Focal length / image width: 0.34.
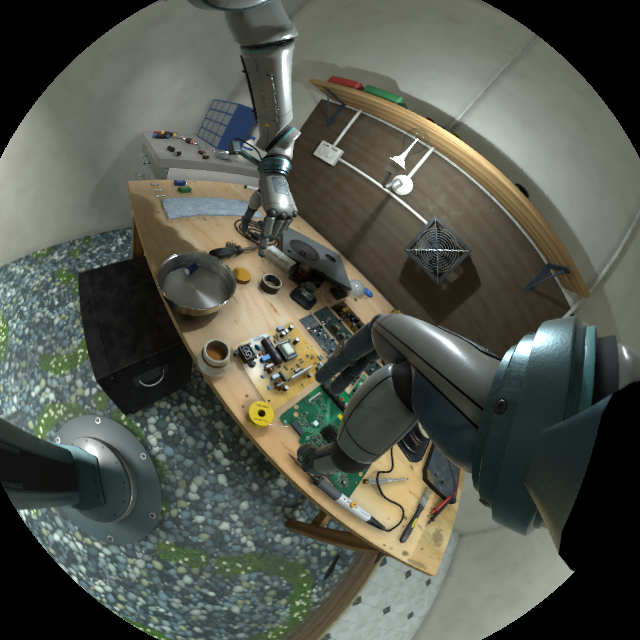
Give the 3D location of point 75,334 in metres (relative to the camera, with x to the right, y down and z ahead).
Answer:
(-1.229, 0.073, 0.575)

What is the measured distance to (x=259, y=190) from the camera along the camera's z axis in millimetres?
333

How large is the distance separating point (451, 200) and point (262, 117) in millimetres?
629

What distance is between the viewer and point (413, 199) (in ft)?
2.066

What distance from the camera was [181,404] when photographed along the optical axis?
784 mm

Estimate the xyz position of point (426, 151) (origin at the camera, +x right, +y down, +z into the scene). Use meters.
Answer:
(0.375, -0.594, 0.532)

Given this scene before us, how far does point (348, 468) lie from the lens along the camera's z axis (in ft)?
0.273

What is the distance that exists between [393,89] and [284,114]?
72.2 cm

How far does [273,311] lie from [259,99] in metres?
0.405

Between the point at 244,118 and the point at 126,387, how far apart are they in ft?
4.539

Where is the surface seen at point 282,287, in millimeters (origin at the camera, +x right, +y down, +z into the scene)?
(-90, -78, 512)

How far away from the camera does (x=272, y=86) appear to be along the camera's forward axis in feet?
0.554

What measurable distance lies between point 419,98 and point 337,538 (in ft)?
5.051

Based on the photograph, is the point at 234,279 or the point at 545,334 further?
the point at 234,279

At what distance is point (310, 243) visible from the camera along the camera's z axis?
0.707 m

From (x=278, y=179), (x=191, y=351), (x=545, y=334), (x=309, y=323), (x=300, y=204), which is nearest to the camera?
(x=545, y=334)

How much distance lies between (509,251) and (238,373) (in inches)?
32.86

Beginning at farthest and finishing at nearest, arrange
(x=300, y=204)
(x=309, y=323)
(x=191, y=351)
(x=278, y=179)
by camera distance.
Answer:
(x=300, y=204) → (x=309, y=323) → (x=278, y=179) → (x=191, y=351)

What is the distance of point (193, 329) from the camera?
1.032ft

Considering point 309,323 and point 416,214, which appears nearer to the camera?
point 309,323

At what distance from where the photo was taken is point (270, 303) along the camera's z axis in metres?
0.455

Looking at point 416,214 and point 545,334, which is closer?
point 545,334

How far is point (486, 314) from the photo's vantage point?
0.603 meters
